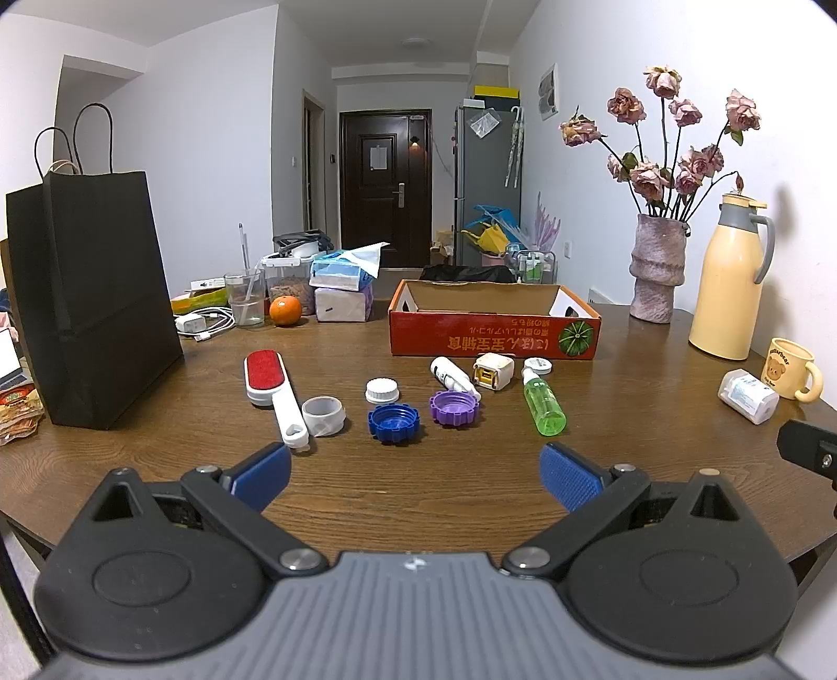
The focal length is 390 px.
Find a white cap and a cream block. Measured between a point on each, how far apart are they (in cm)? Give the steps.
White cap: pixel (382, 390), depth ~ 46.8 cm
Cream block: pixel (492, 370), depth ~ 49.5 cm
Gap across the image ~ 14.0 cm
Depth gap = 49.5 - 46.8 = 2.7 cm
Straight-line distance = sqrt(gap across the image**2 + depth gap**2) = sqrt(14.0**2 + 2.7**2) = 14.3 cm
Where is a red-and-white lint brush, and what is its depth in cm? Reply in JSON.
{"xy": [271, 395], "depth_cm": 44.5}
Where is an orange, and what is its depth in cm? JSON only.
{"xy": [284, 310], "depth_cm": 72.2}
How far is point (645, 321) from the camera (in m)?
0.79
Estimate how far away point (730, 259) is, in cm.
53.5
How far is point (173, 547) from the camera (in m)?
0.05
